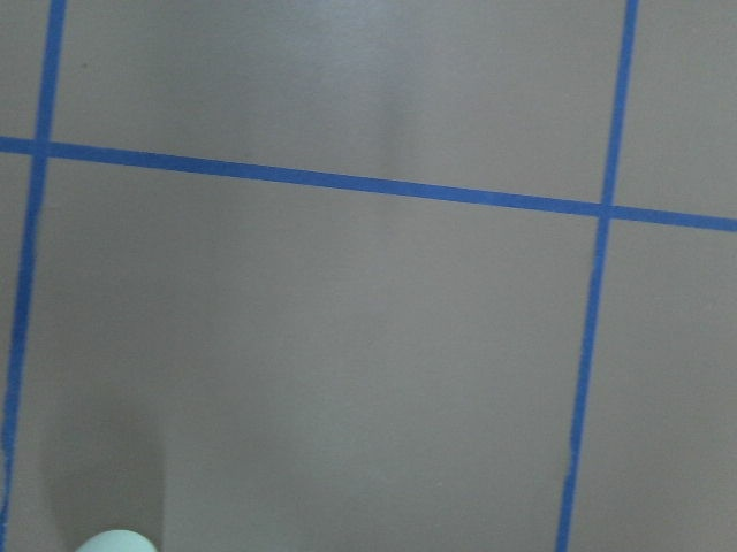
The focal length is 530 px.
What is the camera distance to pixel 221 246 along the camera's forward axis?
1.219ft

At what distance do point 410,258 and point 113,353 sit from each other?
0.716 feet

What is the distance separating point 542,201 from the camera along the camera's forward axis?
0.41m

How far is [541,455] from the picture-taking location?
16.34 inches

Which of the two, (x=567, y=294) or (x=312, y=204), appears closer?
(x=312, y=204)

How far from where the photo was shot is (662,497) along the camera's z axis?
433 millimetres

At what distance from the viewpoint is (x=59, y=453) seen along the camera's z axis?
1.186 ft

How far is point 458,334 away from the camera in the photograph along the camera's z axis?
1.313ft

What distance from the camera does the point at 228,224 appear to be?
14.63 inches

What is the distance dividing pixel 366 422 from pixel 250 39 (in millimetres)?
285

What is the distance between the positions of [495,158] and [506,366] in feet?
0.52

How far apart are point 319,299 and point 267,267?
0.143 feet

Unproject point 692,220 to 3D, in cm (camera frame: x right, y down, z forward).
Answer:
(25.9, -4.3, 42.4)

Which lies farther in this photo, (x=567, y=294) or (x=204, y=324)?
(x=567, y=294)

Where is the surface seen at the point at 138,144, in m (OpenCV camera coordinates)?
(-0.156, -0.088, 0.361)

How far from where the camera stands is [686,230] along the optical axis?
424 millimetres

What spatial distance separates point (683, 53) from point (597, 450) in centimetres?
32.0

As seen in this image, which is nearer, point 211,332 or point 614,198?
point 211,332

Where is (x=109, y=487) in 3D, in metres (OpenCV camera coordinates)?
(-0.179, 0.148, 0.367)

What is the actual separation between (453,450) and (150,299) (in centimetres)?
24.7

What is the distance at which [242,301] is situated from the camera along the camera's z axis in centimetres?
37.5
